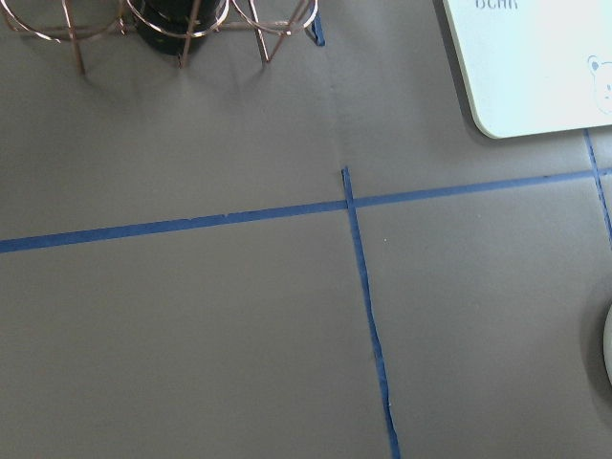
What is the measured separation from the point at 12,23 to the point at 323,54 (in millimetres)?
291

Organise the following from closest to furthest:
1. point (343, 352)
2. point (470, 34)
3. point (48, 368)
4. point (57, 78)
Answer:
point (48, 368) < point (57, 78) < point (343, 352) < point (470, 34)

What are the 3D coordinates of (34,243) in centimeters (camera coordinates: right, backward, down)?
(-21.9, -35.8, 0.9)

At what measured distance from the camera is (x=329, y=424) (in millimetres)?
429

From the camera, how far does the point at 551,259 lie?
0.572 metres

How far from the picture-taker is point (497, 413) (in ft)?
1.657

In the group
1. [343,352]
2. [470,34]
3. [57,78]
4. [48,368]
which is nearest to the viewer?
[48,368]

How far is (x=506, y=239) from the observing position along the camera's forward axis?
21.58 inches

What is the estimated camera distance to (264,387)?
410 millimetres

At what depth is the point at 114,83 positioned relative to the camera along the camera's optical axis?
399 mm

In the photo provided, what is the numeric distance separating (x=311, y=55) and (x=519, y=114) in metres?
0.298

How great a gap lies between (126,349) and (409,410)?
0.943 feet

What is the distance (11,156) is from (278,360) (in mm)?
287

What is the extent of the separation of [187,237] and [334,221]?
149 mm

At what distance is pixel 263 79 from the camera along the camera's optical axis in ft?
1.493

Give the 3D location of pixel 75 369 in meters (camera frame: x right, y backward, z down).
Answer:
(-0.186, -0.356, 0.110)

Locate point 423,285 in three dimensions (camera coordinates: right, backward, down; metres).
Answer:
(0.129, -0.492, 0.059)

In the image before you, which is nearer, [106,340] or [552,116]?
[106,340]

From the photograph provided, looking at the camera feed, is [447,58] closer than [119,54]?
No

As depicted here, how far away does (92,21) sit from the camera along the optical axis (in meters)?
0.398

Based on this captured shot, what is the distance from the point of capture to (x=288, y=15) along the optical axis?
478 millimetres

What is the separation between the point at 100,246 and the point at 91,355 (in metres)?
0.090

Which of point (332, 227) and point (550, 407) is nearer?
point (332, 227)
